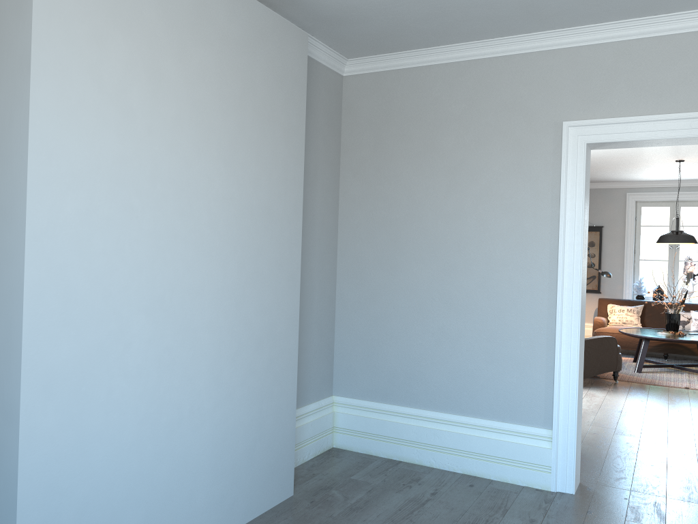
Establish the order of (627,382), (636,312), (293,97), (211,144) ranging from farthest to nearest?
1. (636,312)
2. (627,382)
3. (293,97)
4. (211,144)

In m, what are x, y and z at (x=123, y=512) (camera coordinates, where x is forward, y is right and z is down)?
(2.34, -0.88, 0.99)

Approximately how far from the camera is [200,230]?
2.68 metres

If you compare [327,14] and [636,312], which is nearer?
[327,14]

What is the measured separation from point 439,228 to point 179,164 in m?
1.96

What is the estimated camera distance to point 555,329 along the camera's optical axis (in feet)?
11.9

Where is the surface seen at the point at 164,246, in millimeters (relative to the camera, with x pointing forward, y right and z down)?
(2493, -760, -47)

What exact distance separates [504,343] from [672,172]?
6.52 metres

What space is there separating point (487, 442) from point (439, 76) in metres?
2.38

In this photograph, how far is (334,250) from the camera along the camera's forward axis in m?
4.31

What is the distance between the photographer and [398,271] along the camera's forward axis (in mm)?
4126

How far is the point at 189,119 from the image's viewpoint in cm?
260

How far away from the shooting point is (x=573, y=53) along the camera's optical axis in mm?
3609

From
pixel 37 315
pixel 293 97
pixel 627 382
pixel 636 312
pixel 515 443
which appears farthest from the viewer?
pixel 636 312

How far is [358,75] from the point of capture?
4.29m

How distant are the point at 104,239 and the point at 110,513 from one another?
103cm

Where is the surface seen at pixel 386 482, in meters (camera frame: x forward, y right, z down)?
(3.65, 0.22, 1.36)

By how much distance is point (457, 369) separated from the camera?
3.92 meters

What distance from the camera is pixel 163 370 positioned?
2.51 m

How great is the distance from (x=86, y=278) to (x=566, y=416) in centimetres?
278

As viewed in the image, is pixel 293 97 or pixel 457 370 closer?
pixel 293 97

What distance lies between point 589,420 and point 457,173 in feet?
8.98

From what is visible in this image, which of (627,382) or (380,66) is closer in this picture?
(380,66)
